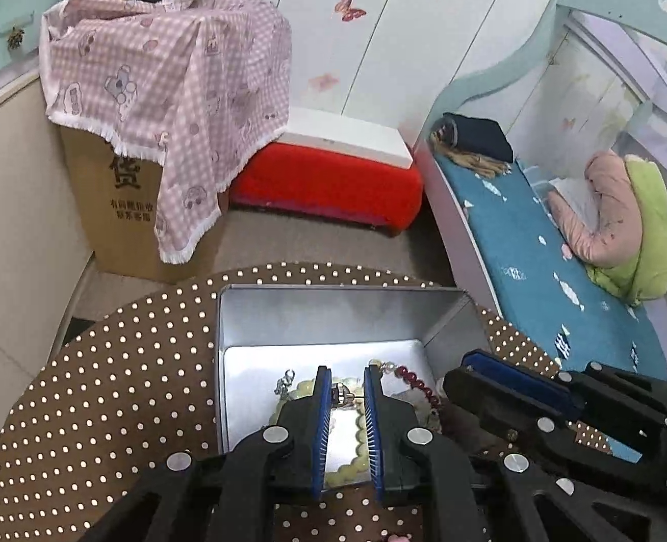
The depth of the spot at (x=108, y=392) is 15cm.
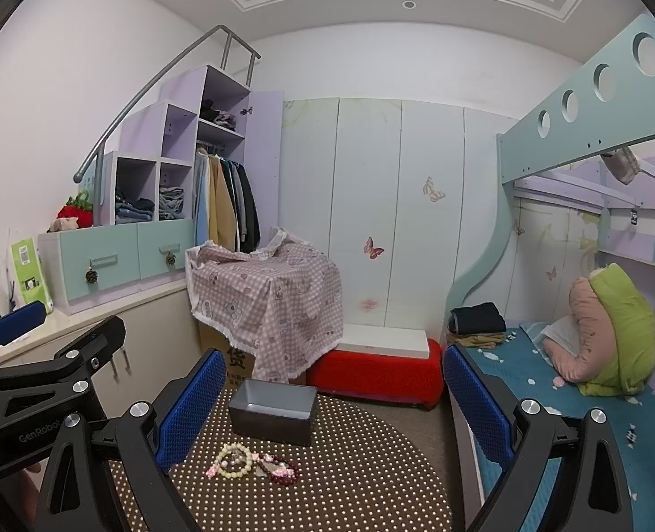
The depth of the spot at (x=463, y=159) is 147cm.
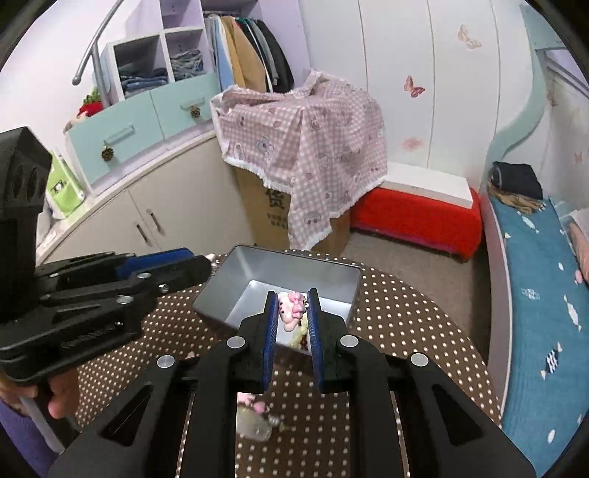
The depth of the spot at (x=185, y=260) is 13cm.
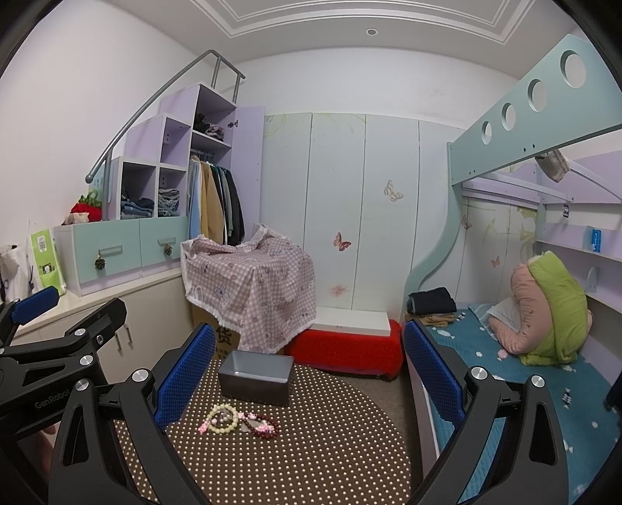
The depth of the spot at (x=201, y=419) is 35cm.
